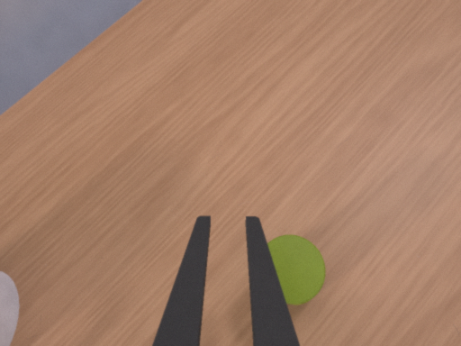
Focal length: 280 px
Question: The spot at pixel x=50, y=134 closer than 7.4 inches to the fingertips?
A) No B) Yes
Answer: A

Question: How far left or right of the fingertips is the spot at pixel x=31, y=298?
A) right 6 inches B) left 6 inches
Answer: B

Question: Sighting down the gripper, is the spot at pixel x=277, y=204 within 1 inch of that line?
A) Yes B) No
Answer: B

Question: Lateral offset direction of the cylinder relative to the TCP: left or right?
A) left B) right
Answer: B

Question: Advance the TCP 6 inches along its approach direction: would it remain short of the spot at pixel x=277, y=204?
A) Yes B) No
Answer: B

